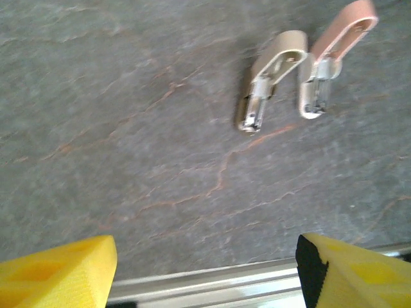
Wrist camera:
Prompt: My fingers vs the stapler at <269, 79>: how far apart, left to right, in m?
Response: 0.058 metres right

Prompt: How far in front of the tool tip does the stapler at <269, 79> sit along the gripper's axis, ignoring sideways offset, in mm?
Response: approx. 168 millimetres

